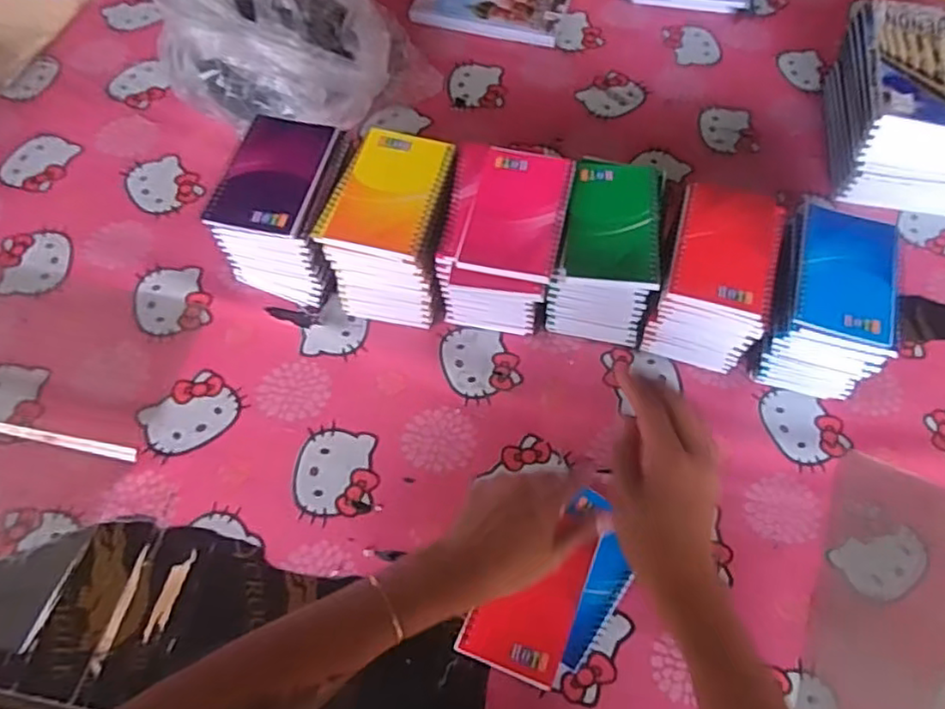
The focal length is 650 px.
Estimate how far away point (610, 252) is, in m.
0.592
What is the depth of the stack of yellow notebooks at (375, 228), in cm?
62.9
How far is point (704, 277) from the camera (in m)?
0.582
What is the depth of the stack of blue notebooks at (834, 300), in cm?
61.4
